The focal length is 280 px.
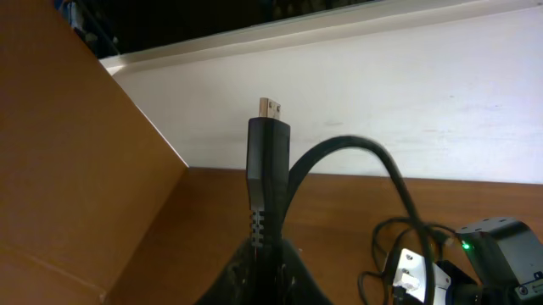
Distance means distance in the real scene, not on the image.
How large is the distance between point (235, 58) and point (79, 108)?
1.296ft

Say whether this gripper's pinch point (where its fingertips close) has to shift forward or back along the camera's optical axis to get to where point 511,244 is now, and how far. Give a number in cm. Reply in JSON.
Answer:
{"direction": "forward", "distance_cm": 17.0}

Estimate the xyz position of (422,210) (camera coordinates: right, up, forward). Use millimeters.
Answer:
(321, -122, 583)

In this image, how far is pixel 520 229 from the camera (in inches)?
10.61

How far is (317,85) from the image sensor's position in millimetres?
535

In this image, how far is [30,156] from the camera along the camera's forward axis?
551mm

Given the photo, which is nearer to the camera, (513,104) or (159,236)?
(513,104)

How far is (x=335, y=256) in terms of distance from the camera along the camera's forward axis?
0.575 meters

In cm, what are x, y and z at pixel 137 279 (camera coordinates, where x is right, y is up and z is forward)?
(-34.1, -31.8, 68.9)

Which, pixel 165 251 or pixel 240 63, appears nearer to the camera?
pixel 240 63

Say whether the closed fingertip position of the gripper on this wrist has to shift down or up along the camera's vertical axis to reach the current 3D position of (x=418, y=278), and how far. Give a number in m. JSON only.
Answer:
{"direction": "down", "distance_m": 0.124}

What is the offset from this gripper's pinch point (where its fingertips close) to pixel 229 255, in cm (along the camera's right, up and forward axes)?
(-10.0, -20.9, 55.9)

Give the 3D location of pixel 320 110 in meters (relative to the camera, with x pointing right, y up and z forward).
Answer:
(0.102, 0.091, 0.582)

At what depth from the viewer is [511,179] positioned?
0.557m

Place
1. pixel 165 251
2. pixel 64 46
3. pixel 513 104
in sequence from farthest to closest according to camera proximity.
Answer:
pixel 165 251 > pixel 64 46 > pixel 513 104

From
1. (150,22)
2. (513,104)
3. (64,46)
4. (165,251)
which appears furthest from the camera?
(150,22)

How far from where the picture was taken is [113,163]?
0.709 meters

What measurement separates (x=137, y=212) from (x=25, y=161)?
0.962 feet

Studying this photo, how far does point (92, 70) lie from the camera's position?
0.666 m

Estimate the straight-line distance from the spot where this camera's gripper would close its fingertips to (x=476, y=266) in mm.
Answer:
314

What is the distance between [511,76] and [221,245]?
654 mm

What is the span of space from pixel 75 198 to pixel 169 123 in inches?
11.71

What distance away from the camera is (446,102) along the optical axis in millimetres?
478

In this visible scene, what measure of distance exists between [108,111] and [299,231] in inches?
22.36

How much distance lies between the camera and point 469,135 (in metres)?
0.514

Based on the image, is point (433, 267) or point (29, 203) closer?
point (433, 267)

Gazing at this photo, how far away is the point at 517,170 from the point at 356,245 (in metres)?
0.347
